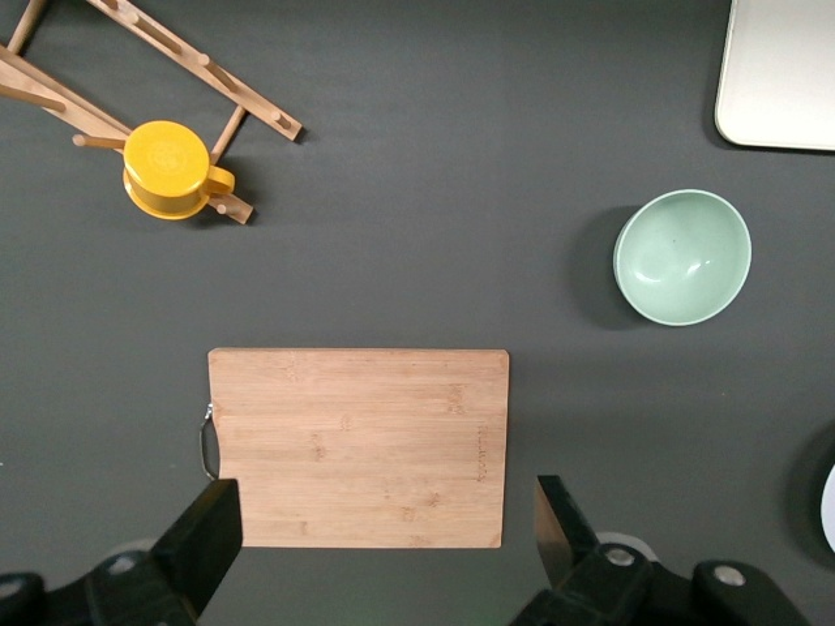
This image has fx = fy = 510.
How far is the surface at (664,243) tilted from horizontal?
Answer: Approximately 7°.
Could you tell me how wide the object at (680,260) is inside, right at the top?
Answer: Approximately 0.12 m.
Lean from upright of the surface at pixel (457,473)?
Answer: Approximately 89°.
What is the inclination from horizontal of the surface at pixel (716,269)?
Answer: Approximately 53°.
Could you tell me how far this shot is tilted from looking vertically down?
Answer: Approximately 9°.
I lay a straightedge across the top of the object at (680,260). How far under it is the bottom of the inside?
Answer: Approximately 0.04 m.
